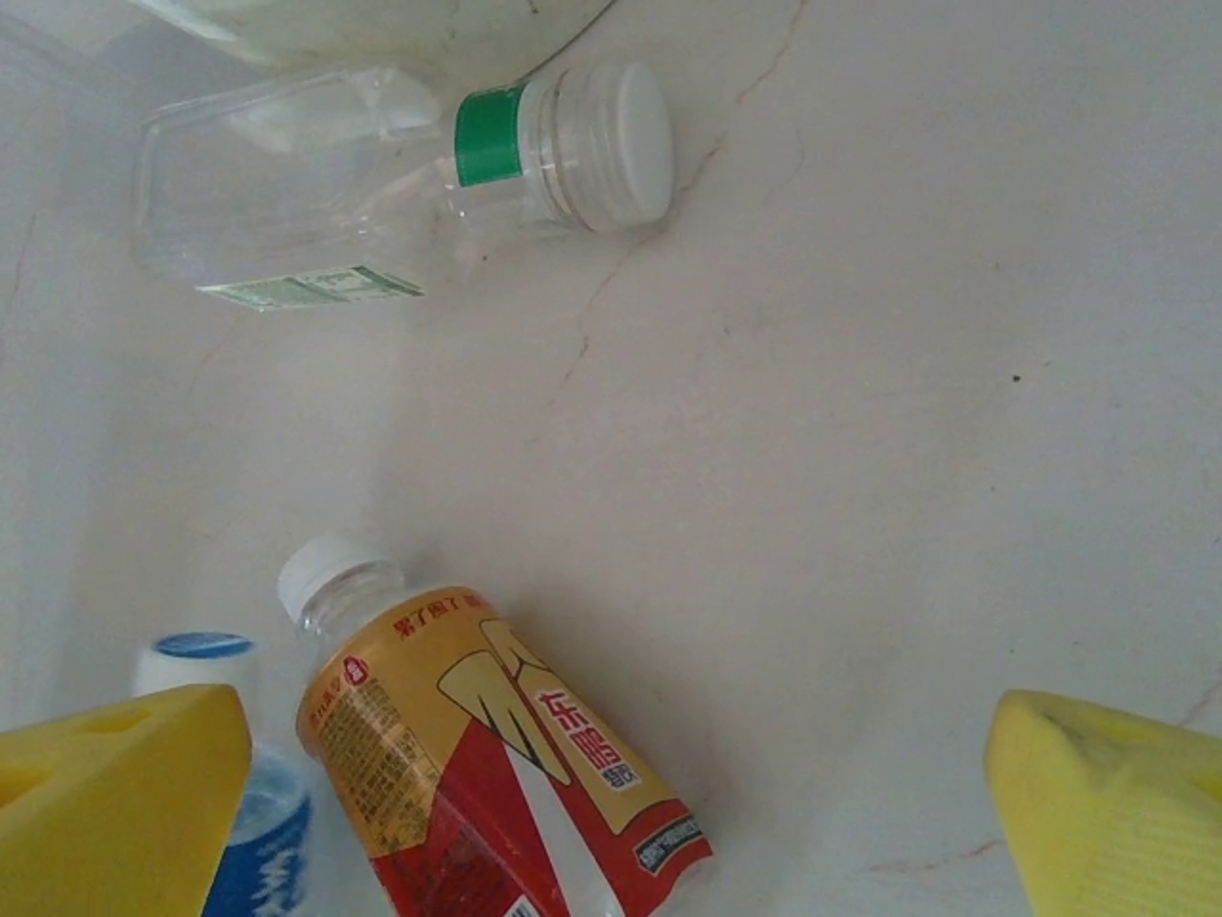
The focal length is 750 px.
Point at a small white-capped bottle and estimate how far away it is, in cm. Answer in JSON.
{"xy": [350, 182], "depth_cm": 20.1}
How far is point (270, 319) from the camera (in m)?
0.291
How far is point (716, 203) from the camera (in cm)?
20.2
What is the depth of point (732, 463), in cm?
19.1
